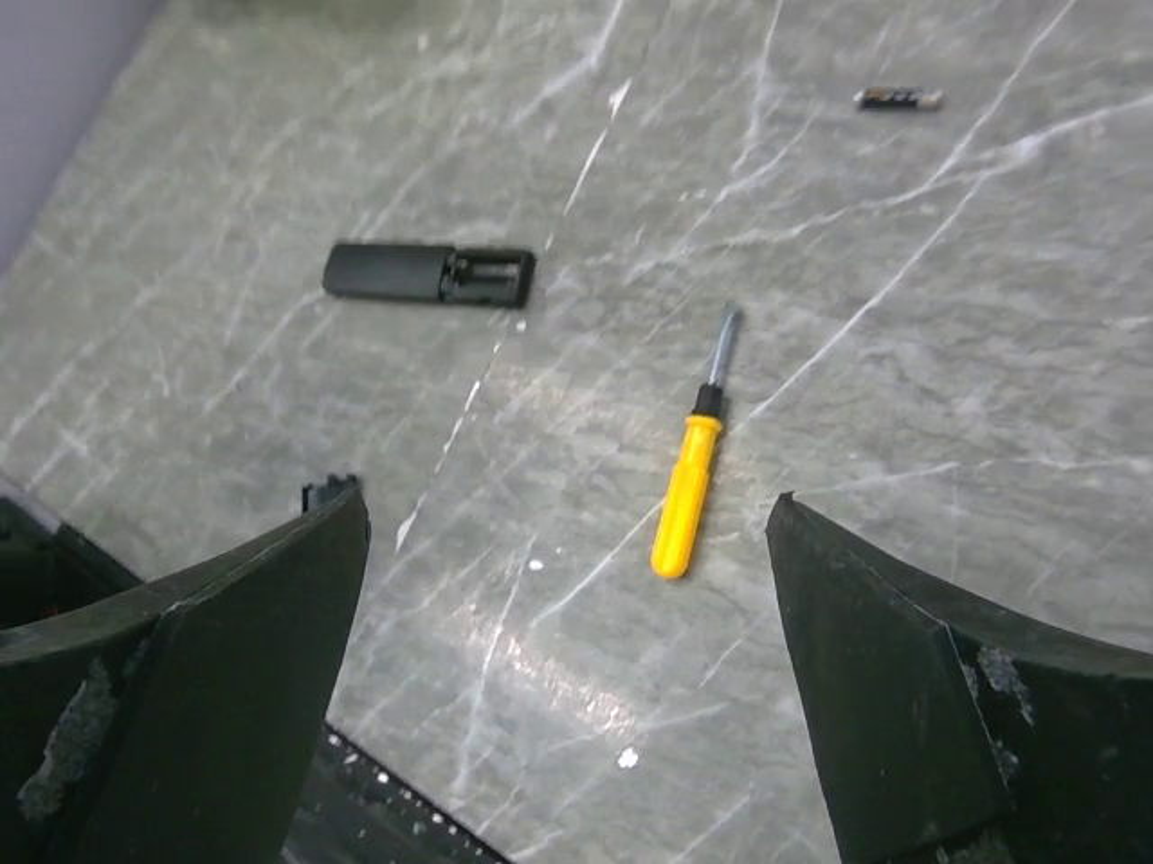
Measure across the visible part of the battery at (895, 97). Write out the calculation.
Actual size ≈ 4.4 cm
Edges: (854, 97), (941, 99)
Size in pixels = √((941 − 854)² + (99 − 97)²) = 87 px
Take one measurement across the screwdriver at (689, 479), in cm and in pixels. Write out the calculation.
Actual size ≈ 14.7 cm
Edges: (666, 576), (733, 305)
Size in pixels = √((733 − 666)² + (576 − 305)²) = 279 px
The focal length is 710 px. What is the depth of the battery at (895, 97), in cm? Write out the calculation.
Depth = focal length × actual size / size in pixels = 710 × 4.4 / 87 = 35.9 cm
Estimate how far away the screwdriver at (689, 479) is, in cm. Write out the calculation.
Depth = focal length × actual size / size in pixels = 710 × 14.7 / 279 = 37.4 cm
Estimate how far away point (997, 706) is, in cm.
6.5
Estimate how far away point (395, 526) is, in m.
0.42
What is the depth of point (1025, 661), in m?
0.07
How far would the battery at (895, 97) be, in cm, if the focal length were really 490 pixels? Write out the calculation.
Depth = focal length × actual size / size in pixels = 490 × 4.4 / 87 = 24.8 cm
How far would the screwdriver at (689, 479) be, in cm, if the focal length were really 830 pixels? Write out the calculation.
Depth = focal length × actual size / size in pixels = 830 × 14.7 / 279 = 43.7 cm
